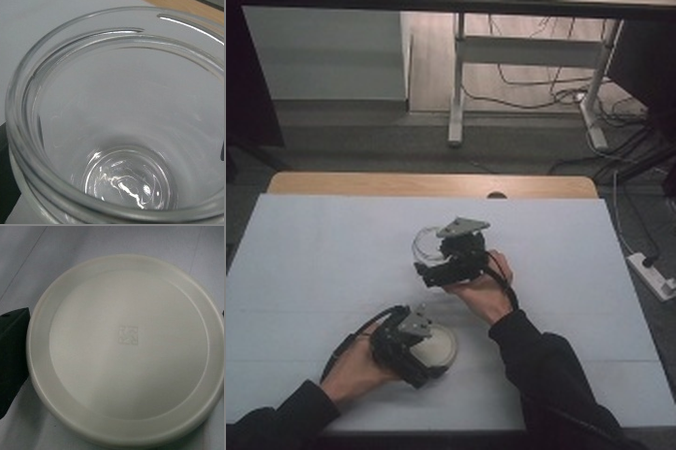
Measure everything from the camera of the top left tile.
I wonder if the surface at (32, 21) is further away from the camera than the surface at (3, 81). Write 1 for yes and 0 for no. -> 1
Of the two, the surface at (32, 215) and the surface at (5, 22), which one is farther back? Answer in a sentence. -> Between the surface at (32, 215) and the surface at (5, 22), the object deeper in the scene is the surface at (5, 22).
depth of the surface at (28, 50)
Give it in centimetres. Answer in a sentence. -> The camera is separated from the surface at (28, 50) by 21.2 centimeters.
